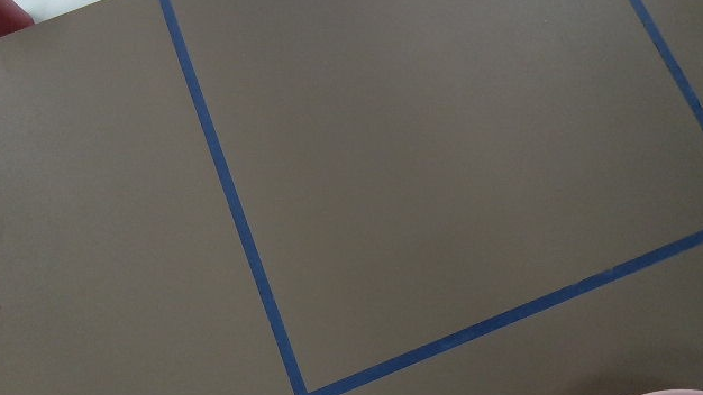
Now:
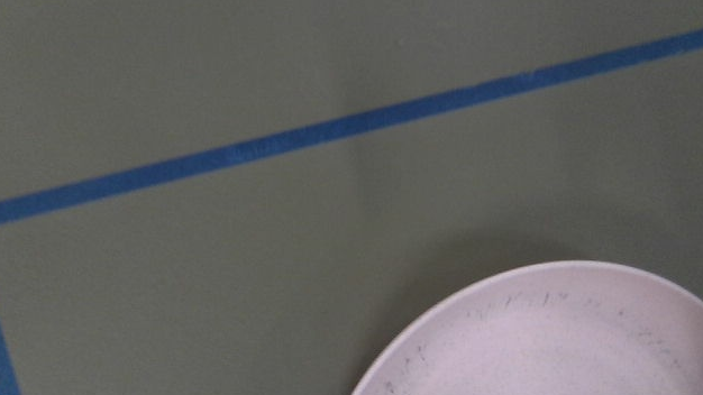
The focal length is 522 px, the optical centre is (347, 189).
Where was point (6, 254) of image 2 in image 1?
out of view
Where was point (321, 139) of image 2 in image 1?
[493, 329]
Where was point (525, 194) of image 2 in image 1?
[625, 347]
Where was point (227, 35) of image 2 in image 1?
[431, 277]
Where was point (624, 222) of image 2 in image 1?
[697, 358]
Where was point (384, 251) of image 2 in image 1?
[543, 394]
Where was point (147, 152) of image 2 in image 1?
[398, 349]
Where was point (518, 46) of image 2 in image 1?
[599, 257]
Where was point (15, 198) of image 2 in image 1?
[332, 383]
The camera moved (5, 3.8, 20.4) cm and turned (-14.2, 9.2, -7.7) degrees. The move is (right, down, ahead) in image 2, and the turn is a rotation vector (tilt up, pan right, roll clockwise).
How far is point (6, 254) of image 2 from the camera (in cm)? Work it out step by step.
In image 1: out of view, so can't triangulate
Estimated depth ~ 22.4 cm
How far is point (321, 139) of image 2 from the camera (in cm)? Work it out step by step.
In image 1: (493, 329)
Lens distortion: small
Without the rotation = (493, 329) rotated by (14.2, -9.2, 7.7) degrees = (392, 206)
Parallax in x = 392 - 321 = 71 px
Pixels from centre = 392 - 347 = 45 px
Depth = (focal length * move right - pixels from centre * move ahead) / parallax = (522 * 5 - 45 * 20.4) / 71 = (2610 - 918) / 71 = 1692 / 71 = 23.8 cm
